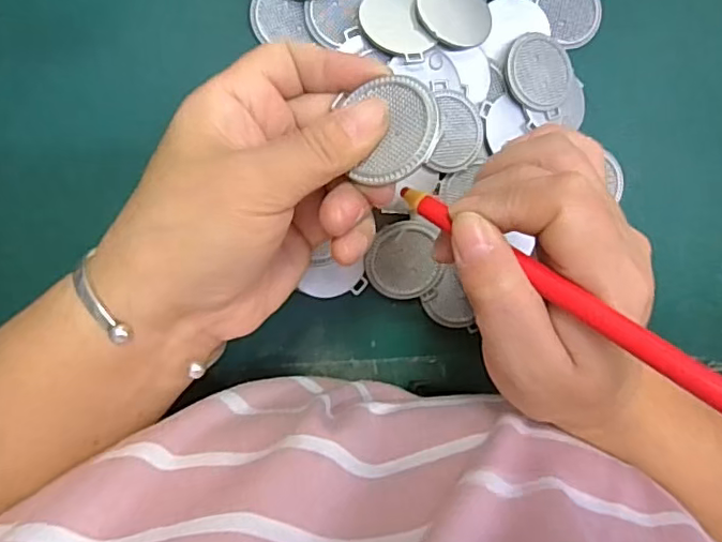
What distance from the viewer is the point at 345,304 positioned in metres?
0.319

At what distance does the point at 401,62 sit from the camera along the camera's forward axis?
0.281 metres

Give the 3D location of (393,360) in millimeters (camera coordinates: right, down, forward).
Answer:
(18, 45, 329)

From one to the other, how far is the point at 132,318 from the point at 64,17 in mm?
176

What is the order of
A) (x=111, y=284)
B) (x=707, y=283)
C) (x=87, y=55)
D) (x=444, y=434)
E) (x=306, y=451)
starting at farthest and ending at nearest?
(x=707, y=283), (x=87, y=55), (x=444, y=434), (x=306, y=451), (x=111, y=284)

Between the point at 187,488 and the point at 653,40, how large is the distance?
1.038ft

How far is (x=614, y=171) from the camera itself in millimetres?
318

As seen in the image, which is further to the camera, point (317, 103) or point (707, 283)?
point (707, 283)

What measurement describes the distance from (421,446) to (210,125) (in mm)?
141

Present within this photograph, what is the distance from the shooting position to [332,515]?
0.209 metres

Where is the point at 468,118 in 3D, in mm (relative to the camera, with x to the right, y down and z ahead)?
(54, -77, 294)

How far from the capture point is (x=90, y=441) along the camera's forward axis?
231mm

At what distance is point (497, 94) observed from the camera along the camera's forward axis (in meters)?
0.302

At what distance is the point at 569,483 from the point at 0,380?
0.192 metres

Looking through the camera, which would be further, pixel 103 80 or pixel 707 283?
pixel 707 283

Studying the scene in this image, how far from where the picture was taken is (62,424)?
219 millimetres

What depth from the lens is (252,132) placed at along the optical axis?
205 mm

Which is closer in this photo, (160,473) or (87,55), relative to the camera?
(160,473)

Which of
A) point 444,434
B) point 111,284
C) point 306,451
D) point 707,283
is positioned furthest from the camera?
point 707,283

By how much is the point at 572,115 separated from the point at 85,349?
25.1 cm

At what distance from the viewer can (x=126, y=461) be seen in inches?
8.07

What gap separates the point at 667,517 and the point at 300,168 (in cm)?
17.3

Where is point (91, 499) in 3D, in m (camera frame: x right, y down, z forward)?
(-0.079, 0.066, 0.195)
